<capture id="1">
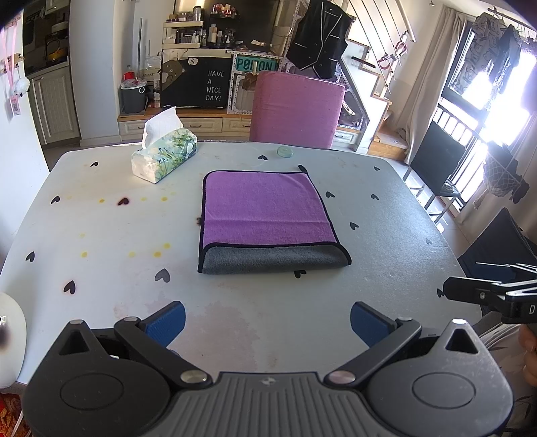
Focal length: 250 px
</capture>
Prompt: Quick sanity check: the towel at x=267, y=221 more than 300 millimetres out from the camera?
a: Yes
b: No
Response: a

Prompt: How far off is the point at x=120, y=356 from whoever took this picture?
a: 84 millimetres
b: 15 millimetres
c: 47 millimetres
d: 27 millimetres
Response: a

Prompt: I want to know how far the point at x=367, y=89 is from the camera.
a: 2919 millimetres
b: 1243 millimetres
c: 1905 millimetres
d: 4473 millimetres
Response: c

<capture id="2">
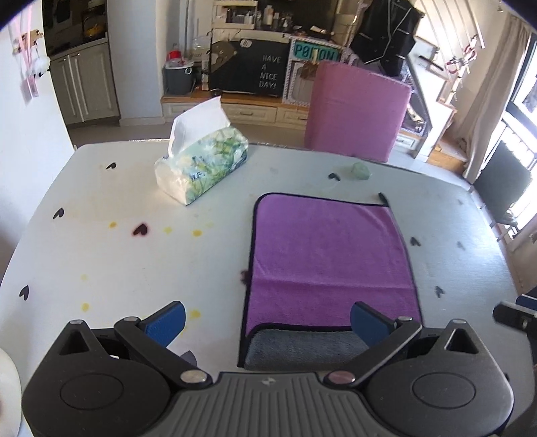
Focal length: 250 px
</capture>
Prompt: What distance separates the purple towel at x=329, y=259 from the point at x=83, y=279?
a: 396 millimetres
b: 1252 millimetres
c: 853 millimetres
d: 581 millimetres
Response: a

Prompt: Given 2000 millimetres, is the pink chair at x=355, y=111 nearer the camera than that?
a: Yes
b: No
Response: a

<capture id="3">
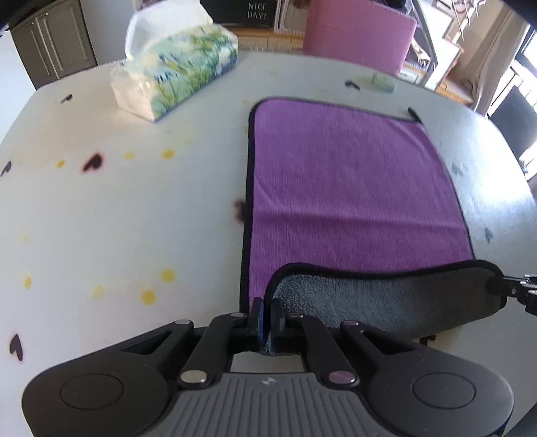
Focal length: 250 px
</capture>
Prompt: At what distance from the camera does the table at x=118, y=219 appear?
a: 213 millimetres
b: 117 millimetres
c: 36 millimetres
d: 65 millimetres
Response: a

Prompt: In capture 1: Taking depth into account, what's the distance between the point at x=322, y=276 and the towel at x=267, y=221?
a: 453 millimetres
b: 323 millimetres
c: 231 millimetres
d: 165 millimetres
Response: d

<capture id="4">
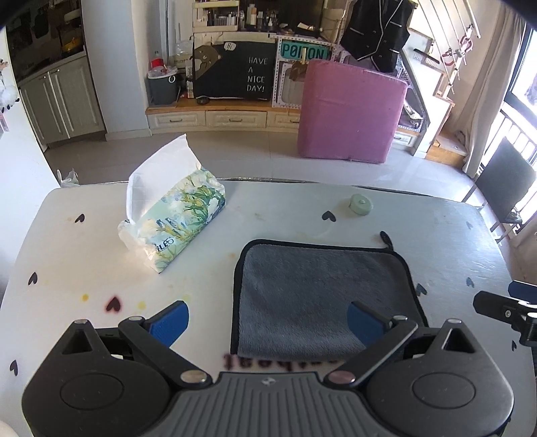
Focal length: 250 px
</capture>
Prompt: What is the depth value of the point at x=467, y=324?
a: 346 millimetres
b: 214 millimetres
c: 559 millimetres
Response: a

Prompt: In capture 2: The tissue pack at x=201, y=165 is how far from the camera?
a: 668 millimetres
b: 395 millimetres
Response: b

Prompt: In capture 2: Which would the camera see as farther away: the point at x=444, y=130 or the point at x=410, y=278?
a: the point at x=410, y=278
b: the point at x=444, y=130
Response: b

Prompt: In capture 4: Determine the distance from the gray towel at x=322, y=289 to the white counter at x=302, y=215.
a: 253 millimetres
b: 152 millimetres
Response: b

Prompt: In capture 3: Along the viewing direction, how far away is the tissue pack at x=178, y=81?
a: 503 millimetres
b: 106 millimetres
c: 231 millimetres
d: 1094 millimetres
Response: c

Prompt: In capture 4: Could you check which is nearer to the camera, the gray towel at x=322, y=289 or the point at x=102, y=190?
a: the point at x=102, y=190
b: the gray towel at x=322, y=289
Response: b

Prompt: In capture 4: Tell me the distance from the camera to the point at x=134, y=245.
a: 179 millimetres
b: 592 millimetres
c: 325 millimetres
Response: c

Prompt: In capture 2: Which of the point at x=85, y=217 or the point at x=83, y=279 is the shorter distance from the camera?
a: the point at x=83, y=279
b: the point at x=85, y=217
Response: a

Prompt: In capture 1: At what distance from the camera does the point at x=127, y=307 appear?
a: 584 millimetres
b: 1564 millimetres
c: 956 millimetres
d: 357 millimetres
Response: d

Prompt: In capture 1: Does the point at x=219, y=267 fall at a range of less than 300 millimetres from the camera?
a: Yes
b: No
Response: b

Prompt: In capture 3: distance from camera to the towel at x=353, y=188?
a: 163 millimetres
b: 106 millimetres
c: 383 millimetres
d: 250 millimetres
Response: d

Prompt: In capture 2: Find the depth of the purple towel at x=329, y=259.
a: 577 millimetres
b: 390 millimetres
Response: b

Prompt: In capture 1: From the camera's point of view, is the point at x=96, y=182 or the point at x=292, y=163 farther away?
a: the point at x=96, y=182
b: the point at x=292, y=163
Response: b

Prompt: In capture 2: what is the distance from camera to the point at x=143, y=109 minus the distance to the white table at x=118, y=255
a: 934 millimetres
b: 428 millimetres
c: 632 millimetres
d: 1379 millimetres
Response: d

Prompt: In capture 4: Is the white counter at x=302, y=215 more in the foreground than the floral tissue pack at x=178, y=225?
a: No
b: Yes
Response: a

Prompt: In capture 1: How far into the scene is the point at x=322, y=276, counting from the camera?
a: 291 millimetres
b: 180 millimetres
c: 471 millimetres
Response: c

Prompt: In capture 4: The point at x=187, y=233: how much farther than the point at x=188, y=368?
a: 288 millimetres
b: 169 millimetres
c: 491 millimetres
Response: a

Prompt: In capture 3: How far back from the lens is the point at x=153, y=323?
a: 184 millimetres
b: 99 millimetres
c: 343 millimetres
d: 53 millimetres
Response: a

